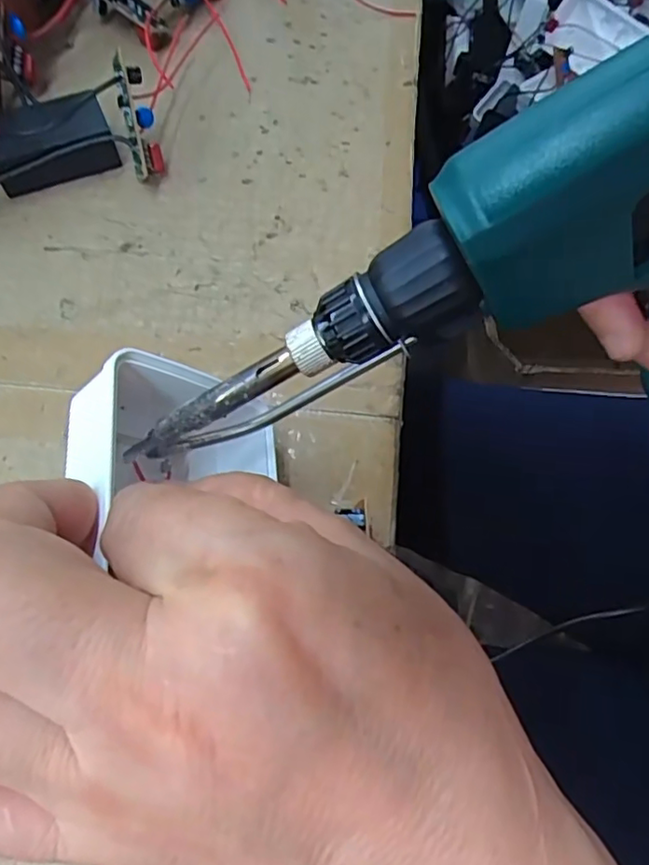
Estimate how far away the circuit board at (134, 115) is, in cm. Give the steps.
Edges: (116, 51), (148, 180)
True span ≈ 5.3 cm
Apparent span = sqrt((148 - 116)^2 + (180 - 51)^2) = 133 px
Focal length ≈ 600 px
Depth = focal length * true span / apparent span = 600 * 5.3 / 133 = 23.9 cm
